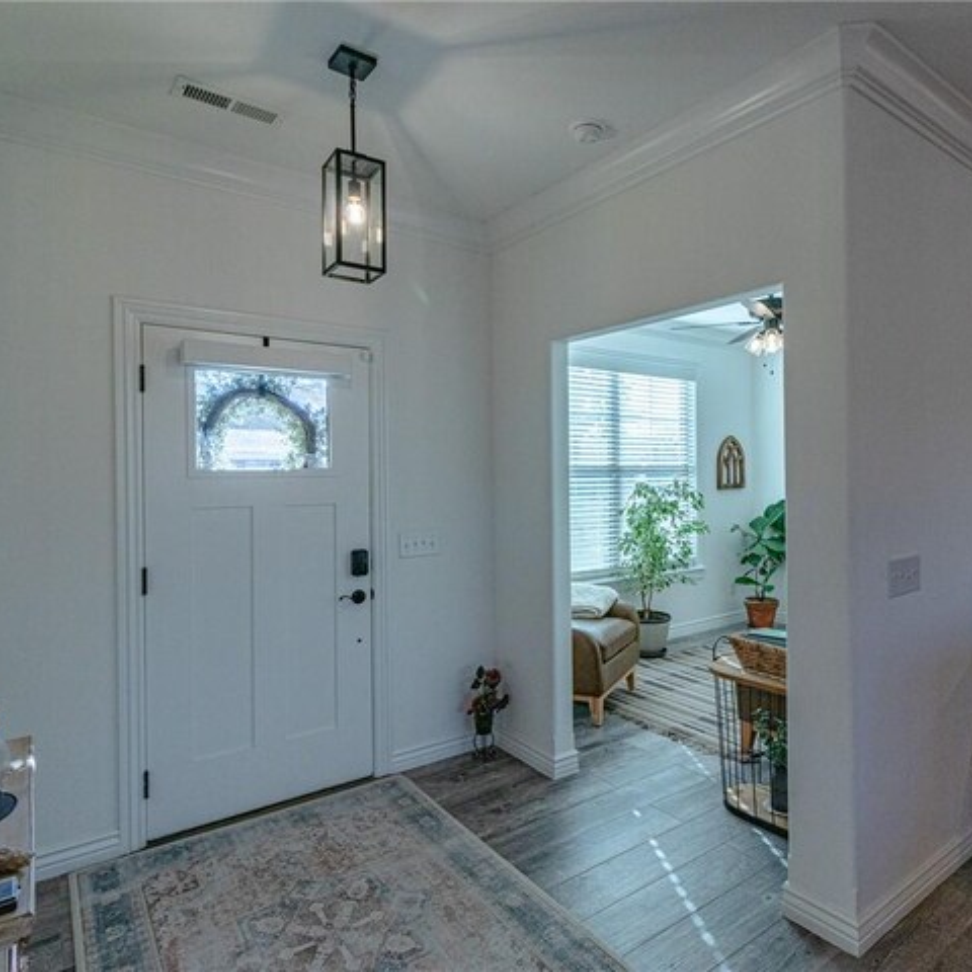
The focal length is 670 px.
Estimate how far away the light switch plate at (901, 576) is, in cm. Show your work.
Opposite edges: (903, 555), (903, 596)
True size ≈ 14.1 cm
Size in the image = 596 - 555 = 41 px
Depth = focal length * true size / size in the image = 670 * 14.1 / 41 = 230.4 cm
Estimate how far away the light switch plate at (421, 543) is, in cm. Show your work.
Opposite edges: (398, 546), (439, 543)
True size ≈ 21.0 cm
Size in the image = sqrt((439 - 398)^2 + (546 - 543)^2) = 41 px
Depth = focal length * true size / size in the image = 670 * 21.0 / 41 = 343.2 cm
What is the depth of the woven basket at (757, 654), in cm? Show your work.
Opposite edges: (729, 644), (786, 659)
True size ≈ 26.9 cm
Size in the image = sqrt((786 - 729)^2 + (659 - 644)^2) = 59 px
Depth = focal length * true size / size in the image = 670 * 26.9 / 59 = 305.5 cm
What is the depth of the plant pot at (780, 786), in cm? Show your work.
Opposite edges: (778, 764), (778, 813)
True size ≈ 20.8 cm
Size in the image = 813 - 764 = 49 px
Depth = focal length * true size / size in the image = 670 * 20.8 / 49 = 284.4 cm
